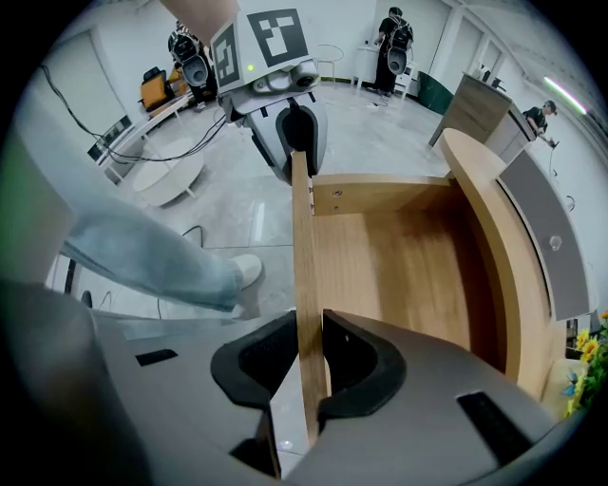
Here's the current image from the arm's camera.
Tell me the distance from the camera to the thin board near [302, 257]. Depth: 11.0 cm.
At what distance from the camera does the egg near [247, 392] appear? I can't answer that: there isn't an egg in the photo.
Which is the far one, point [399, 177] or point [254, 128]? The more distant is point [399, 177].
